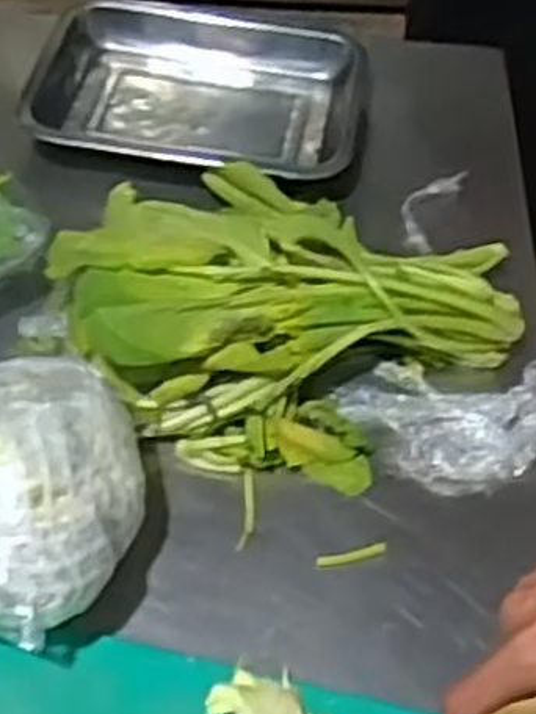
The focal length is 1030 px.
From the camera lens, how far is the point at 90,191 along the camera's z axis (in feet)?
2.61

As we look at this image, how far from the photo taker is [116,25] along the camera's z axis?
2.815ft

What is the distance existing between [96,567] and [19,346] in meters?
0.19

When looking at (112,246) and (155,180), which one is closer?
(112,246)

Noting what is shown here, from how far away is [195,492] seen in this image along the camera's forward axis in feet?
2.06

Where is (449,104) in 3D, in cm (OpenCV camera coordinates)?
(15.0, -20.9, 85.5)

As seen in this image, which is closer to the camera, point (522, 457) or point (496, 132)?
point (522, 457)

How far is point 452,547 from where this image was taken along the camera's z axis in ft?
2.00

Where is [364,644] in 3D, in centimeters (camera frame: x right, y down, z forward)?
(5.4, 16.0, 56.9)

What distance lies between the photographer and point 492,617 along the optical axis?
0.58 metres

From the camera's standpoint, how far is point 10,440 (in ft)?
1.70

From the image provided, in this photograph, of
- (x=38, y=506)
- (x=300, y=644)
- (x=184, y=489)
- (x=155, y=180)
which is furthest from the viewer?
(x=155, y=180)

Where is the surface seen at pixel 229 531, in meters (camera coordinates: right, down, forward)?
(-0.023, 0.105, 0.613)

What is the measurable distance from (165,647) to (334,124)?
460mm

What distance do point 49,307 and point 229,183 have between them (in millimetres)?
168

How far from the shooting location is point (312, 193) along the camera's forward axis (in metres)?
0.76

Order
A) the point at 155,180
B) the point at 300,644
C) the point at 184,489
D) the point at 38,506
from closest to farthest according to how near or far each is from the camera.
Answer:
the point at 38,506
the point at 300,644
the point at 184,489
the point at 155,180

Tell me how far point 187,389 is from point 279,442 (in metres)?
0.07

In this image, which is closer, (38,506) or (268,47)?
(38,506)

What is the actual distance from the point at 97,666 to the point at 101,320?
7.73 inches

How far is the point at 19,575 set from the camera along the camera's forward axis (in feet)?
1.60

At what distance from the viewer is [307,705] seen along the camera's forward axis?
0.53m

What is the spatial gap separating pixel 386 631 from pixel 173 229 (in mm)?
289
